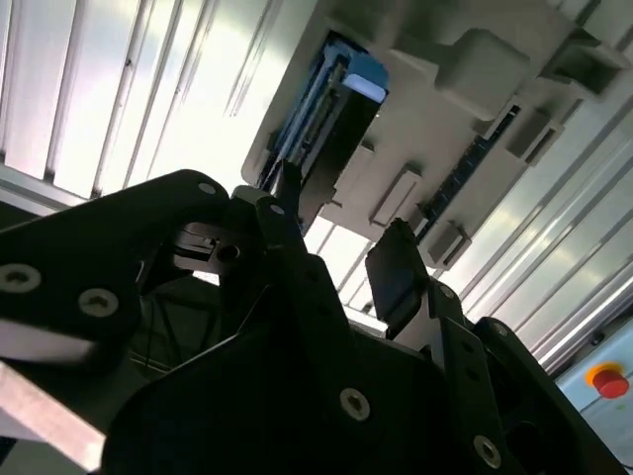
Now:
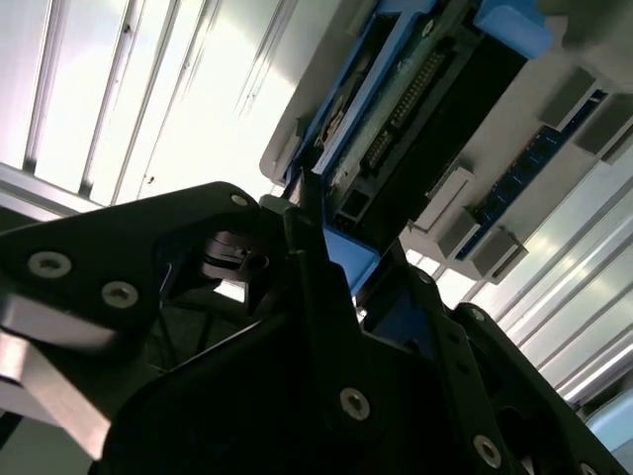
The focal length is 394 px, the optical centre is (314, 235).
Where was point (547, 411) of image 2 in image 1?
on the gripper
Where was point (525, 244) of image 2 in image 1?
[474, 235]
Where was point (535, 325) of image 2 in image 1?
[491, 308]
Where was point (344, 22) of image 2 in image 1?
[305, 54]
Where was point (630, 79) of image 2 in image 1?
[479, 110]
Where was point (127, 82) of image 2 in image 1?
[129, 106]
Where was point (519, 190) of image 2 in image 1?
[457, 189]
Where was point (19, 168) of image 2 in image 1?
[40, 178]
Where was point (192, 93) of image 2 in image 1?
[182, 114]
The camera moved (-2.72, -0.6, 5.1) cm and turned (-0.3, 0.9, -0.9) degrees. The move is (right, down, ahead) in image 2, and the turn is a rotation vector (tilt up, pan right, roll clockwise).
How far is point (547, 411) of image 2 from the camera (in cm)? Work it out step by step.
Match in image 1: it moves with the camera, so can't triangulate
Depth ≈ 9.0 cm
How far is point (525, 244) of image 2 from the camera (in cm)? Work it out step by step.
Match in image 1: (474, 235)
Lens distortion: small
With the camera's turn undone = (474, 235) rotated by (0.3, -0.9, 0.9) degrees = (467, 235)
Parallax in x = 467 − 525 = -58 px
Pixels from centre = 467 − 314 = 153 px
Depth = (focal length × move right − pixels from centre × move ahead) / parallax = (394 × (-2.72) − 153 × 5.1) / (-58) = (-1071.68 − 780.3) / (-58) = -1851.98 / (-58) = 31.9 cm
